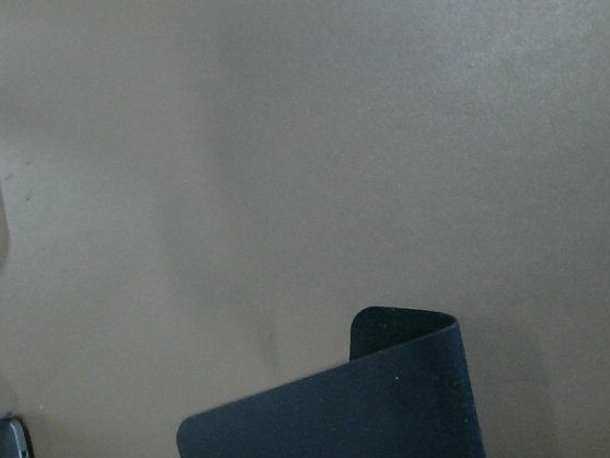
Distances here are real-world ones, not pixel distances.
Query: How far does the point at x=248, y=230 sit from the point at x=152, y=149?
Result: Approximately 2.8 inches.
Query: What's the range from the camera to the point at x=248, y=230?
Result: Approximately 9.6 inches.
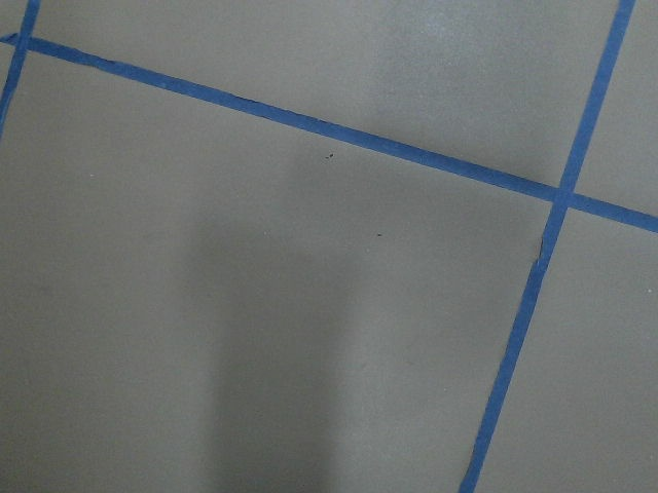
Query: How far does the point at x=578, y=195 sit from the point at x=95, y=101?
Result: Approximately 13.6 inches.
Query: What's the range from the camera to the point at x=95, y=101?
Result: Approximately 13.6 inches.
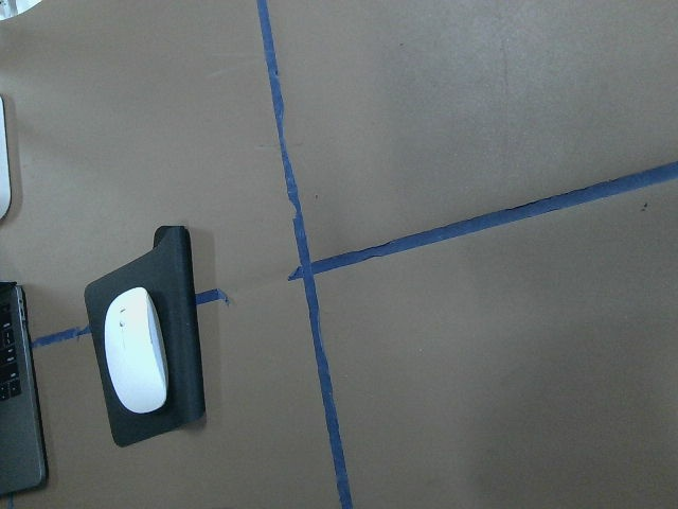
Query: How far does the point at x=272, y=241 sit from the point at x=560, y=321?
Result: Approximately 9.1 inches.
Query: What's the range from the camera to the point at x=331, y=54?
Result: Approximately 16.3 inches.
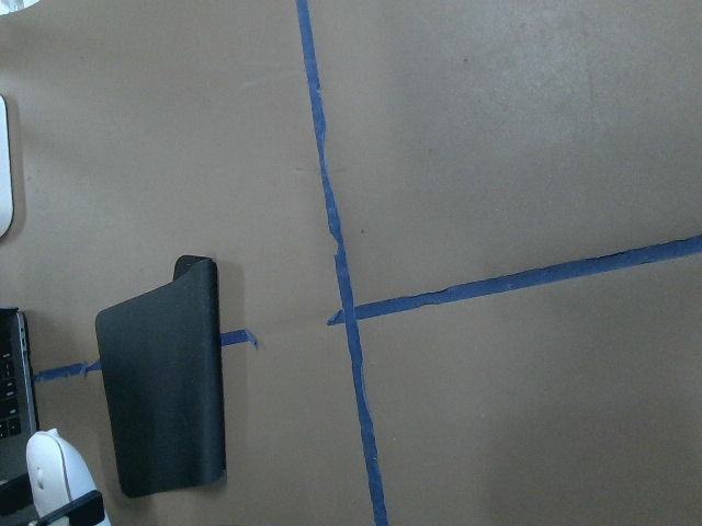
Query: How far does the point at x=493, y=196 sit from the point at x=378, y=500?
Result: Approximately 8.6 inches.
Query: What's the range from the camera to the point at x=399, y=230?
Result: Approximately 14.1 inches.
